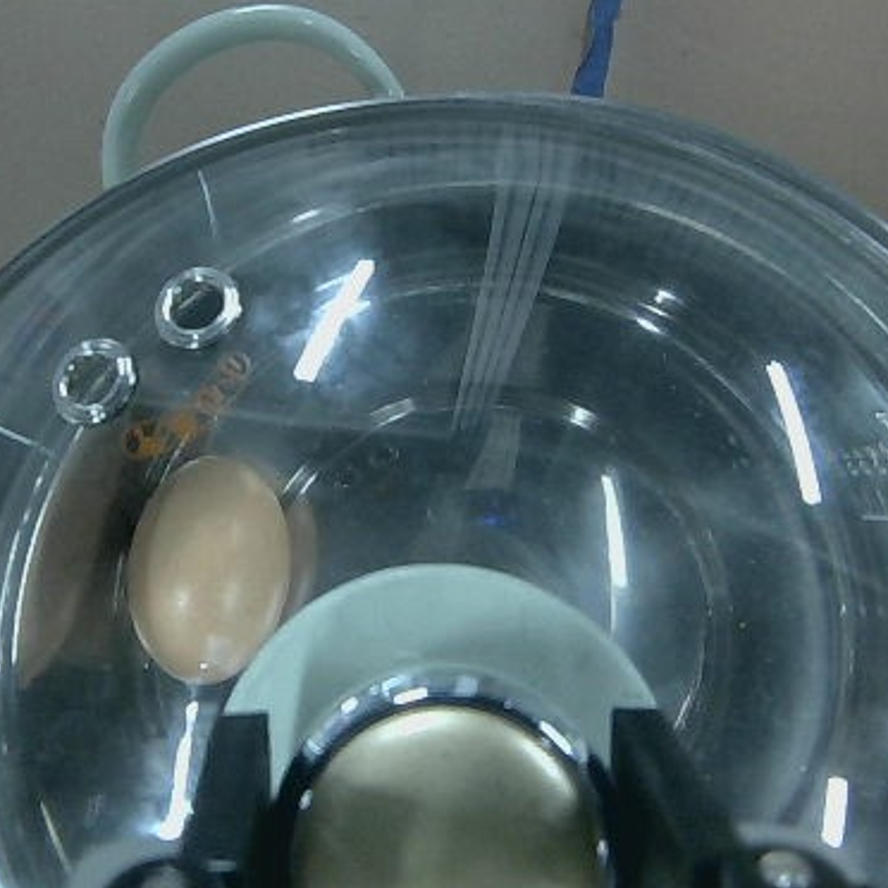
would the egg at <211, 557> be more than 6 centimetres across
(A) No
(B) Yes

(A) No

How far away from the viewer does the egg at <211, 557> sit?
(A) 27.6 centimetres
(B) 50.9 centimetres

(A) 27.6 centimetres

